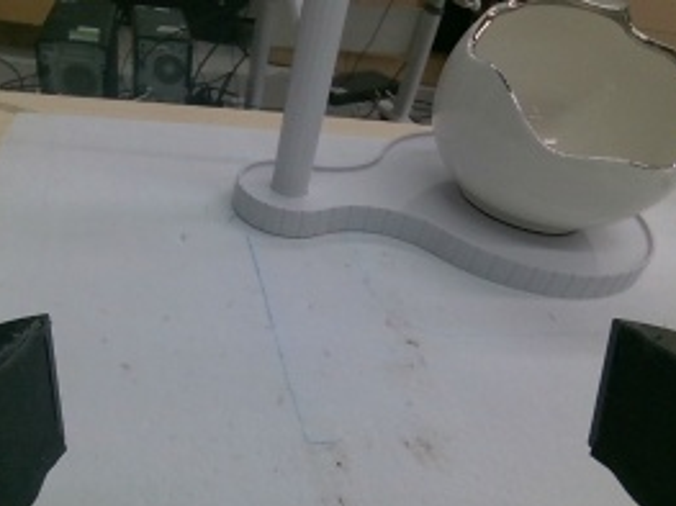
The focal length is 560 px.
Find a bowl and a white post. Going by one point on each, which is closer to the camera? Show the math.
Bowl: pixel (574, 116), depth ≈ 34.2 cm
White post: pixel (302, 152), depth ≈ 28.8 cm
Compare the depths: 28.8 < 34.2
Closer: white post
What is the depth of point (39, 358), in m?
0.082
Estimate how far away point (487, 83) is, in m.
0.268
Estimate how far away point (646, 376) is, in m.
0.086
